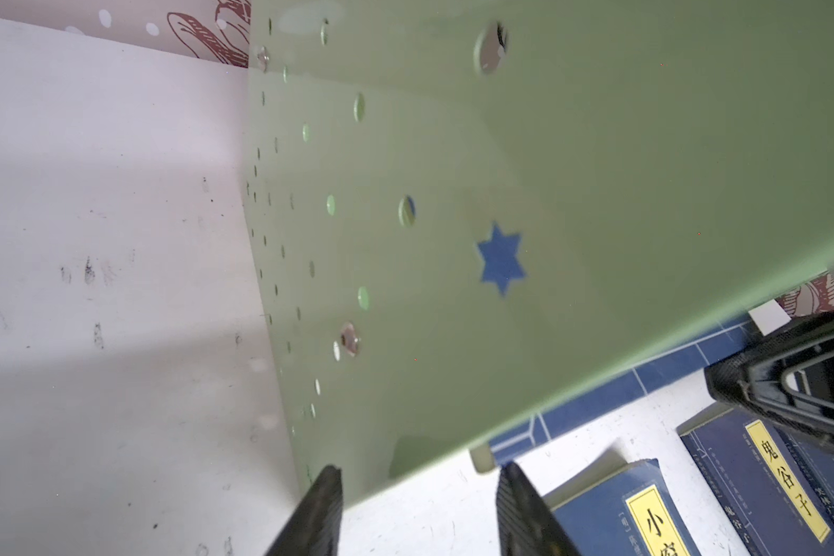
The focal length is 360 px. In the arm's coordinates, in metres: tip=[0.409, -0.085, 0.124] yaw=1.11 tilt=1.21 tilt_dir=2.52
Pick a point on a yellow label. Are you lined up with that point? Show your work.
Yellow label: pixel (771, 453)
Going straight down, the gripper lands at: (325, 538)
Offset right in the picture ≈ 0.410 m
Offset up in the picture ≈ 0.074 m
Picture right, in the arm's axes = (cos(yaw), sin(yaw)) = (cos(1.11), sin(1.11)) = (0.445, 0.896)
Picture up, in the arm's axes = (-sin(yaw), cos(yaw)) = (-0.896, 0.445)
Move = offset right * picture right + offset up * picture up = 0.410 * (0.445, 0.896) + 0.074 * (-0.896, 0.445) = (0.116, 0.400) m
New position = tip + move = (0.409, -0.085) + (0.116, 0.400) = (0.525, 0.315) m
Length of the move = sqrt(0.116^2 + 0.400^2) = 0.416 m
Lined up (within 0.02 m)? 0.416 >= 0.02, so no
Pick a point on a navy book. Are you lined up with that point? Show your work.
Navy book: pixel (613, 506)
Going straight down, the gripper lands at: (325, 538)
Offset right in the picture ≈ 0.182 m
Offset up in the picture ≈ 0.021 m
Picture right, in the arm's axes = (cos(yaw), sin(yaw)) = (cos(1.11), sin(1.11)) = (0.445, 0.896)
Picture up, in the arm's axes = (-sin(yaw), cos(yaw)) = (-0.896, 0.445)
Move = offset right * picture right + offset up * picture up = 0.182 * (0.445, 0.896) + 0.021 * (-0.896, 0.445) = (0.062, 0.172) m
New position = tip + move = (0.409, -0.085) + (0.062, 0.172) = (0.471, 0.087) m
Length of the move = sqrt(0.062^2 + 0.172^2) = 0.183 m
Lined up (within 0.02 m)? 0.183 >= 0.02, so no
